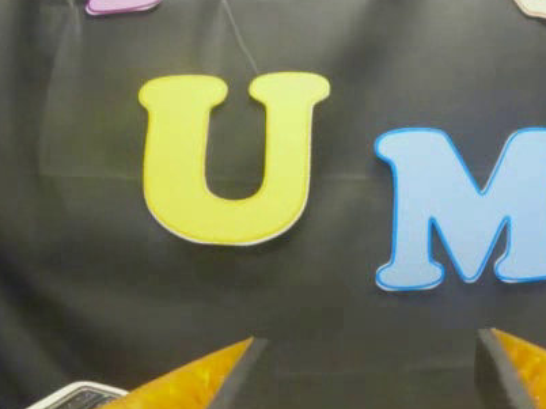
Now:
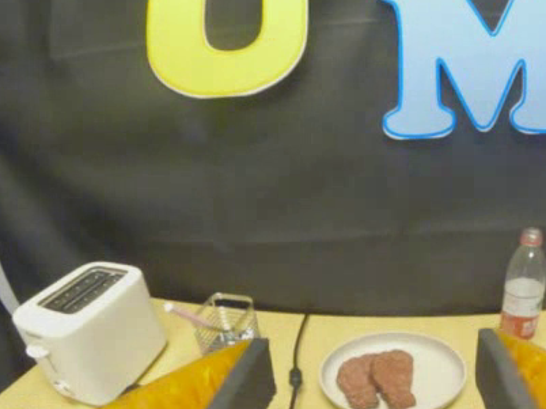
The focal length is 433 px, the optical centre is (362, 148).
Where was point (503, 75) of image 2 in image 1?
[489, 231]
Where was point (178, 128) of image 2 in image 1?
[172, 265]
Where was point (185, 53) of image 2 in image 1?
[184, 196]
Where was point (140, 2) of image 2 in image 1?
[138, 131]
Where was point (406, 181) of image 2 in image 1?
[396, 326]
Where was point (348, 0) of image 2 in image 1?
[347, 150]
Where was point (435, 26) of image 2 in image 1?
[429, 186]
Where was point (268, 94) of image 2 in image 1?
[266, 245]
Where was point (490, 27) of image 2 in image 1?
[480, 186]
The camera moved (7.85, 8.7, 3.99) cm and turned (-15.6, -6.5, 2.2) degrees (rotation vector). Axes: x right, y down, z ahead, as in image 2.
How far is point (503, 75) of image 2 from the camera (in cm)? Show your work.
In image 1: (489, 231)
Lens distortion: too large to triangulate
Estimated depth ≈ 65.7 cm
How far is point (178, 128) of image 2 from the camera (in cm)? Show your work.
In image 1: (172, 265)
Lens distortion: too large to triangulate
Estimated depth ≈ 71.2 cm
